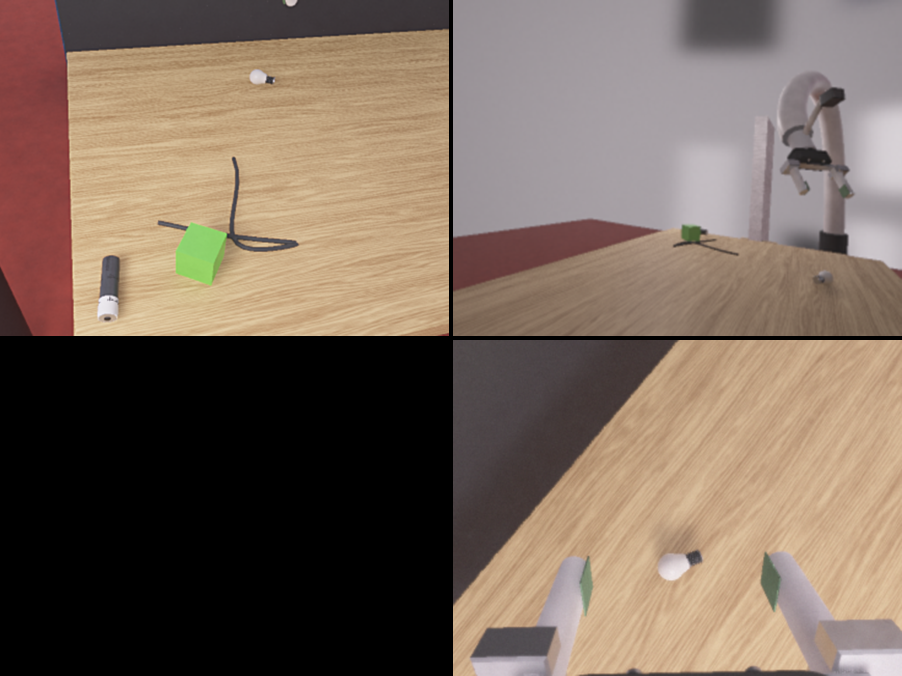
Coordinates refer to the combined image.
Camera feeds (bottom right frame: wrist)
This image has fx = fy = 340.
Sideways, where's the bulb at (x=678, y=563) compared to the fingertips?
=> Right by 0.012 m.
How far must I push the gripper forward so the fingertips line up with the bulb at (x=678, y=563)?
=> Approximately 0.114 m.
